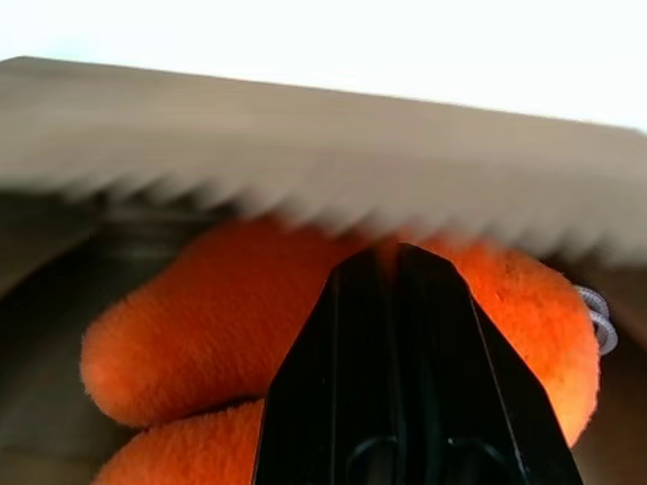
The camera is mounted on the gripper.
The distance from the camera to the spot at column 184, row 470 is 8.8 cm.
In the real scene, the orange plush toy at column 187, row 319 and the spot at column 122, row 378 are separated by 1.6 cm, point to point.
The camera depth at the orange plush toy at column 187, row 319 is 10.3 cm.
The difference in camera distance, the spot at column 158, row 474 minus the spot at column 558, row 443, is 3.0 cm.
The spot at column 188, row 400 and the spot at column 184, row 470 sit about 1.5 cm from each other.
